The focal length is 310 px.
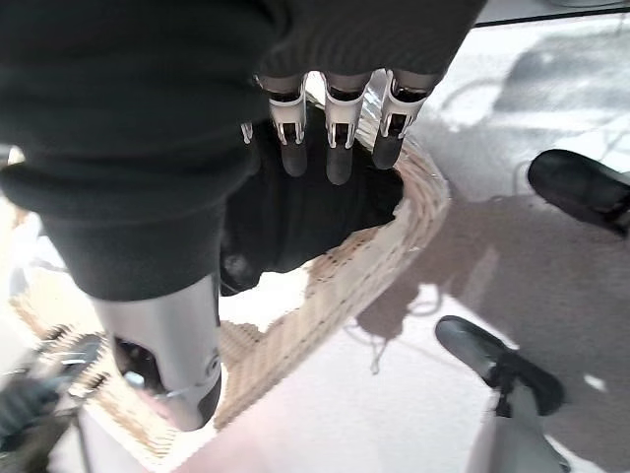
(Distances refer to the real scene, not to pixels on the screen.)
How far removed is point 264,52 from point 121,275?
0.056 meters

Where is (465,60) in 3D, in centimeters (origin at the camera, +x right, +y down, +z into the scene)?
(29.6, -34.3, 55.9)

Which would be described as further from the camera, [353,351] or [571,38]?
[353,351]

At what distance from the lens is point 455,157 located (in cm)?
56.4

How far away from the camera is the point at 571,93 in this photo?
1.588 ft

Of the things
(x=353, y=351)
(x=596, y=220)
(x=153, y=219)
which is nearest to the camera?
(x=153, y=219)

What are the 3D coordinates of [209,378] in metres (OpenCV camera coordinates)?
(-0.032, 0.044, 0.109)

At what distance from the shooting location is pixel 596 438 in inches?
19.38

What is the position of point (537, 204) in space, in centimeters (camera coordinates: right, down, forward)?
(38.6, -7.6, 50.6)

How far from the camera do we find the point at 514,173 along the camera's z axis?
523 mm

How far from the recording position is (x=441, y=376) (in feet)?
2.022

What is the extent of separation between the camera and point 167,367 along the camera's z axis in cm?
9.3

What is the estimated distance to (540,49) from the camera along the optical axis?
50.2 centimetres

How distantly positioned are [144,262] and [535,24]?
0.716m

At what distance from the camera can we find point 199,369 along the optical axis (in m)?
0.100

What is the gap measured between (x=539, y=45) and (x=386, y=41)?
0.636 meters

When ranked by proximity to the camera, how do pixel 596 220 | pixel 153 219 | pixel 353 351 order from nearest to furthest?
pixel 153 219 → pixel 596 220 → pixel 353 351

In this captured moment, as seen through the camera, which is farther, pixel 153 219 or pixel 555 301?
pixel 555 301

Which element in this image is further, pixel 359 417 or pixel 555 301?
pixel 359 417

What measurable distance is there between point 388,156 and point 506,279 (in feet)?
1.624

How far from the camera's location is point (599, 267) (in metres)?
0.474

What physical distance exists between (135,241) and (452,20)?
8.5 cm

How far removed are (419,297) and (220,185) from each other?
0.622 metres
